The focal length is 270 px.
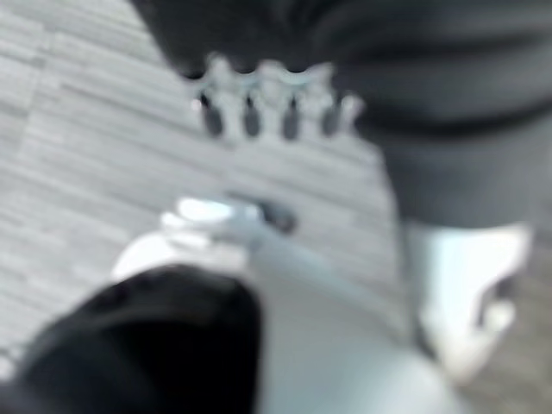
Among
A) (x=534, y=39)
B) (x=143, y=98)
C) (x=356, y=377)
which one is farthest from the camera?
(x=143, y=98)

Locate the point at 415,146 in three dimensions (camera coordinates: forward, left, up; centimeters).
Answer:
(10.7, -5.3, 3.1)

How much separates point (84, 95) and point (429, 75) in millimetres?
613

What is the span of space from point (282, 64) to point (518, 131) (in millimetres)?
84

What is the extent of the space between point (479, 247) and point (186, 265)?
0.565 ft

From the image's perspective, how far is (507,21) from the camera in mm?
69

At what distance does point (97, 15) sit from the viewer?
47.5cm

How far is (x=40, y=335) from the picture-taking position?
0.129 m

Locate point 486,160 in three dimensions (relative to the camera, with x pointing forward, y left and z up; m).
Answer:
(0.101, -0.077, 0.024)

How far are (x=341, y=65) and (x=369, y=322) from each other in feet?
0.546

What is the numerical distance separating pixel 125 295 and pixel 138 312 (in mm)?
15

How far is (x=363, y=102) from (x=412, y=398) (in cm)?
17.5

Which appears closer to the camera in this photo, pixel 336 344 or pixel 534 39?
pixel 534 39

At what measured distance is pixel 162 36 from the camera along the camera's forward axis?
0.270 ft

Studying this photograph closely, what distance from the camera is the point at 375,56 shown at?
9.0 centimetres

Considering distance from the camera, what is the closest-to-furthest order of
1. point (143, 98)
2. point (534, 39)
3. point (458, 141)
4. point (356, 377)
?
point (534, 39)
point (458, 141)
point (356, 377)
point (143, 98)

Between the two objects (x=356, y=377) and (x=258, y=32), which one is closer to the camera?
(x=258, y=32)

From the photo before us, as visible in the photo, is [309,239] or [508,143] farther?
[309,239]

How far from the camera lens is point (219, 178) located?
519mm

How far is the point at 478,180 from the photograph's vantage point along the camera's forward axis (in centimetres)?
10.9

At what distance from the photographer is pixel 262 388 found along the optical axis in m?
0.150

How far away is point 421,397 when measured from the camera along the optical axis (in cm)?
16.9

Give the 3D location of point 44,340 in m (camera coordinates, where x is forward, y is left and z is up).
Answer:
(0.127, 0.112, -0.055)
